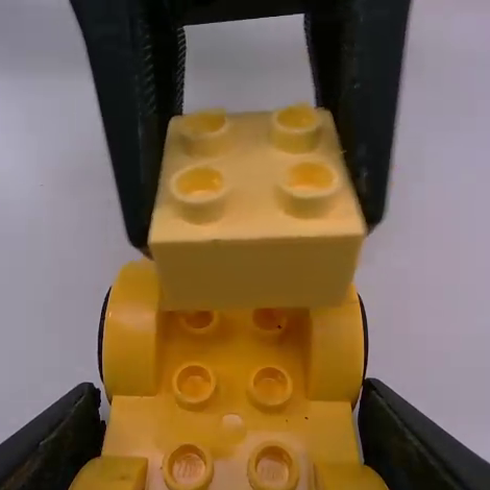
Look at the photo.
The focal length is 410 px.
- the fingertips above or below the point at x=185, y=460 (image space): Above.
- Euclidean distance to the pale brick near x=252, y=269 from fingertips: 4.3cm.
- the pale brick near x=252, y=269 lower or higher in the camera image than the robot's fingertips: Higher.
